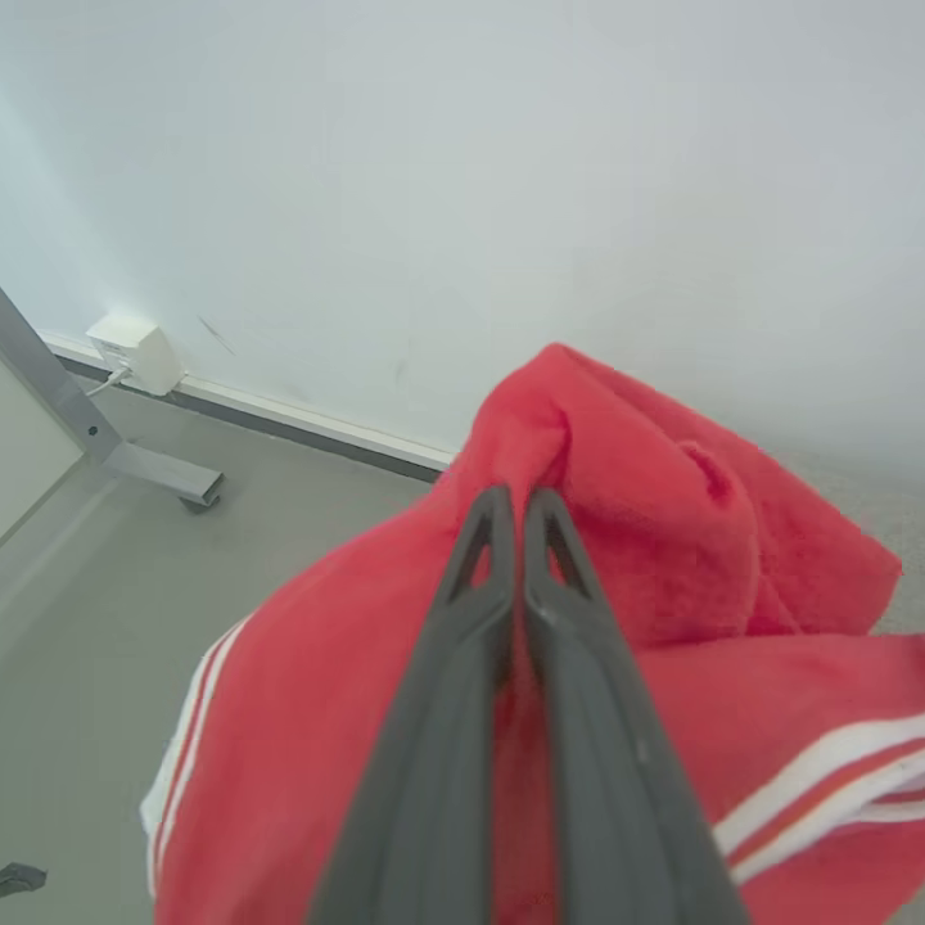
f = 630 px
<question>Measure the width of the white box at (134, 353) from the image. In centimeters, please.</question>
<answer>12.0 centimetres</answer>
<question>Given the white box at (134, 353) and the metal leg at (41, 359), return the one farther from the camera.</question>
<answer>the white box</answer>
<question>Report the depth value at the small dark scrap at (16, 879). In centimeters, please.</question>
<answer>56.4 centimetres</answer>
